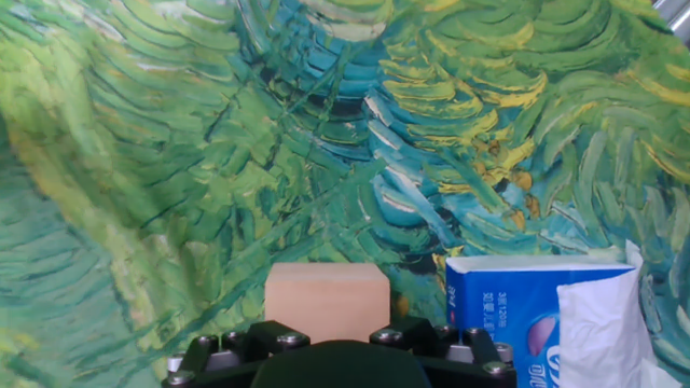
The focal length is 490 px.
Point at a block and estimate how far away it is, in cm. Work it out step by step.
Position in the image: (327, 296)
Opposite edges: (265, 303), (389, 303)
Apparent span = 389 - 265 = 124 px
True span ≈ 5.9 cm
Depth = focal length · true span / apparent span = 490 · 5.9 / 124 = 23.3 cm
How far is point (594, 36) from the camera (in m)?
0.309
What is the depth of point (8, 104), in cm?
27.7
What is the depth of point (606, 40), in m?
0.309
